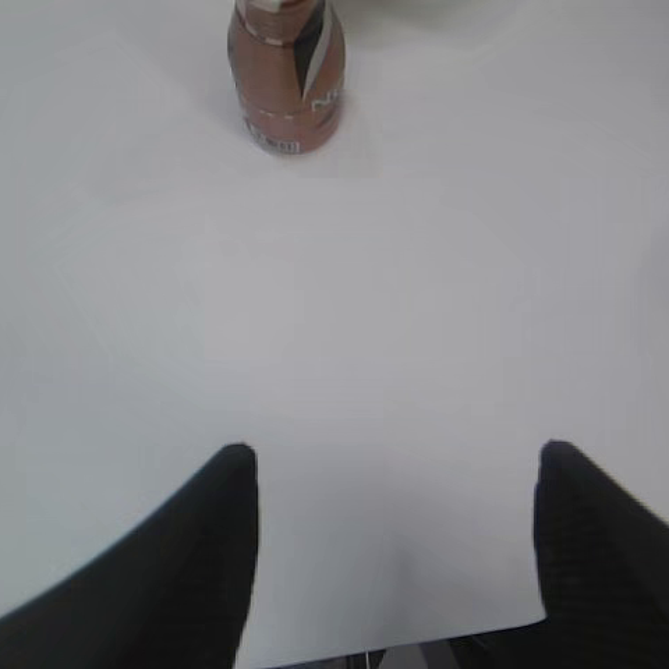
What's the straight-line gap from fingertip to the coffee bottle at (286, 42)? [m] Leave out the unit.
0.235
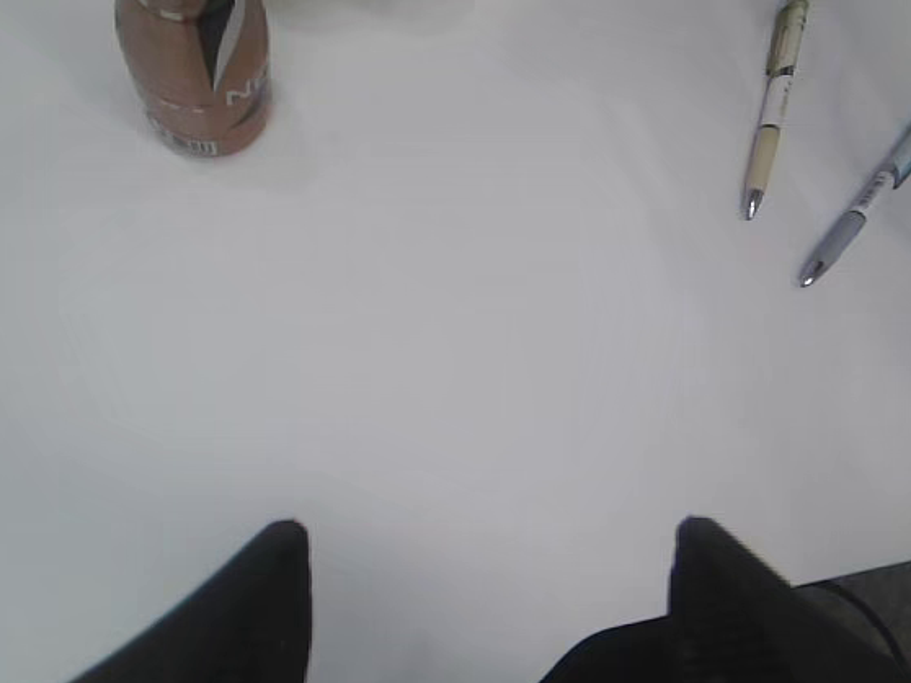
What's the straight-line gap from fingertip to the coffee bottle at (195, 53)? [m] Leave out the unit.
0.251
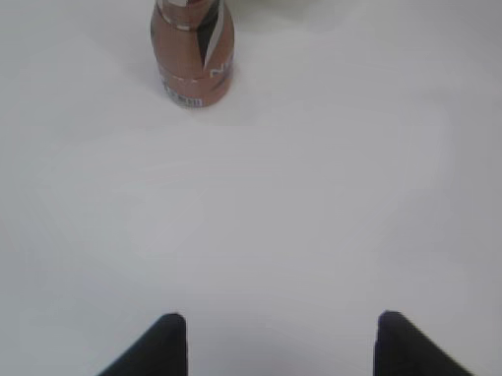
What's the straight-line gap from fingertip to the coffee bottle at (191, 30)? [m] Leave out the unit.
0.237
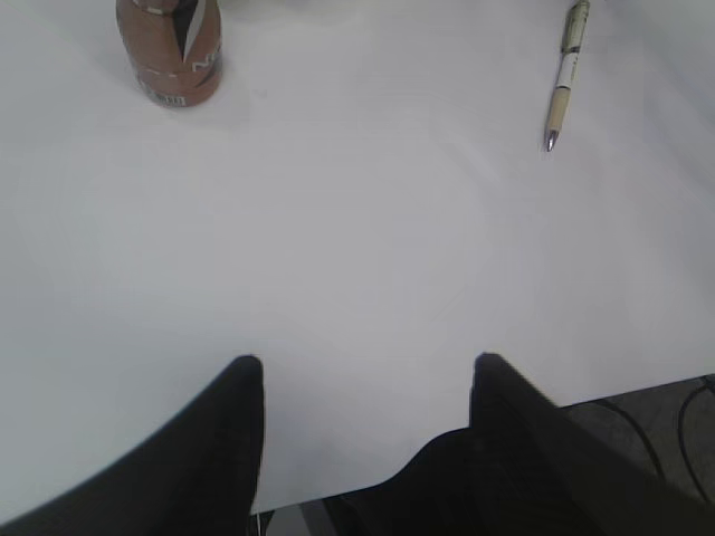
What's the straight-line gap from fingertip to the grey pen at (572, 41)? [m] Leave out the unit.
0.435
